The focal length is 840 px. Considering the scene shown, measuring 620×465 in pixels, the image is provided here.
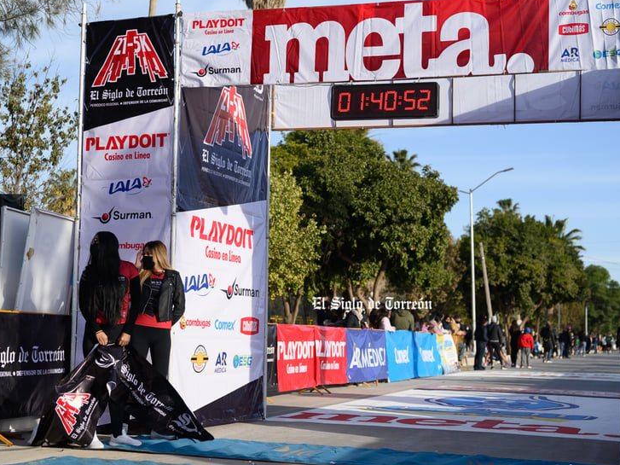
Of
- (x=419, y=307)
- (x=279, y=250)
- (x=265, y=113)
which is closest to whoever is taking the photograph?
(x=265, y=113)

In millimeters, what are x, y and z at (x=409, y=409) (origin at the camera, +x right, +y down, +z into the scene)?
(1526, 2712, 12916)

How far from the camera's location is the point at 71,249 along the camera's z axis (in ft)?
35.1

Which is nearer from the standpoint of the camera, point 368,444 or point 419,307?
point 368,444

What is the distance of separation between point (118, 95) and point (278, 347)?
252 inches

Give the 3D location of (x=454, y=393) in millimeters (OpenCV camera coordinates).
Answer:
(2819, 3153, 16532)

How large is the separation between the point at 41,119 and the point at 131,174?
400 inches

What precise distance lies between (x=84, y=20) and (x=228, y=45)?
176 cm

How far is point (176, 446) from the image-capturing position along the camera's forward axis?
27.2ft

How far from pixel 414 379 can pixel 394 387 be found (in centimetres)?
445

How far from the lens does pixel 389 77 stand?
32.0 feet

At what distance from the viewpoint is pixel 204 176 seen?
1024 centimetres

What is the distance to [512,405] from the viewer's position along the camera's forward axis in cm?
1390

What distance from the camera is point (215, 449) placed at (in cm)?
816

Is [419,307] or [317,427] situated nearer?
[317,427]

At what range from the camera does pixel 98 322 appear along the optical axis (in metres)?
8.68

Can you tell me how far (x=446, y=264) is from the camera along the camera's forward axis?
67568 millimetres

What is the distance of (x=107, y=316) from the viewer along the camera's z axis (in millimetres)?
8648

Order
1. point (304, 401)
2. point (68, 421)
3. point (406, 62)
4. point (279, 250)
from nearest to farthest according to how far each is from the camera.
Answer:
point (68, 421)
point (406, 62)
point (304, 401)
point (279, 250)

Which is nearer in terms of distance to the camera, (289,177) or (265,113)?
(265,113)

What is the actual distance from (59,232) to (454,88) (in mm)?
5198

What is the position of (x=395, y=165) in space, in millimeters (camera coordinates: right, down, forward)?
(4464, -3483, 44213)

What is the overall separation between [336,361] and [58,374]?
30.0ft
